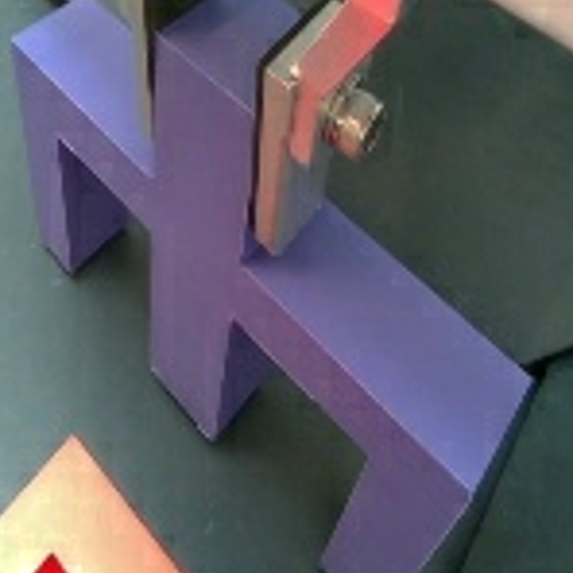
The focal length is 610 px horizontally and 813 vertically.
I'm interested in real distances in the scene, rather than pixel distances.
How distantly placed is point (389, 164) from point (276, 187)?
12.3 centimetres

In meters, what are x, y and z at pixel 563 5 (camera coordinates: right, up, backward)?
(0.030, 0.023, -0.071)

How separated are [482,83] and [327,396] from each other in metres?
0.127

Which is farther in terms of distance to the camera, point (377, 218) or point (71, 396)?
point (377, 218)

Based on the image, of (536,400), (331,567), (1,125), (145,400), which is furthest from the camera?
(1,125)

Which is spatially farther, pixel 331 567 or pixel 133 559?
pixel 331 567

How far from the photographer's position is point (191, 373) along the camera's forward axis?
191 millimetres

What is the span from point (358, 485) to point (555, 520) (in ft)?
0.234

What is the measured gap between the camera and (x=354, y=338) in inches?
5.71

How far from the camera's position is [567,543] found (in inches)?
7.26

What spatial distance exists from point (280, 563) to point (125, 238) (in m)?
0.110

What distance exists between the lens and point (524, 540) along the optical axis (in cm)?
19.1

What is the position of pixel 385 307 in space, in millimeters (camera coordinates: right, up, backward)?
(23, -4, -151)

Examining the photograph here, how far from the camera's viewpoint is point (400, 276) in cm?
15.7

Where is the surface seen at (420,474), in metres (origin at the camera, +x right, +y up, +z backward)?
(0.029, -0.031, -0.139)

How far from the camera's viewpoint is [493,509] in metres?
0.204

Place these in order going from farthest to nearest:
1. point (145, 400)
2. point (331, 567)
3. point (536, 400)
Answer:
point (536, 400), point (145, 400), point (331, 567)

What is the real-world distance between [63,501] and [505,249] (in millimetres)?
167

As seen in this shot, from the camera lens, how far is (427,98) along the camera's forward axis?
0.237 meters

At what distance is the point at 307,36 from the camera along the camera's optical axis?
11.9 centimetres

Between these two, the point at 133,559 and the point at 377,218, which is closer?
the point at 133,559

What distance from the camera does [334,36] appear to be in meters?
0.117

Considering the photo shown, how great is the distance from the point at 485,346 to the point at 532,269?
0.090 metres
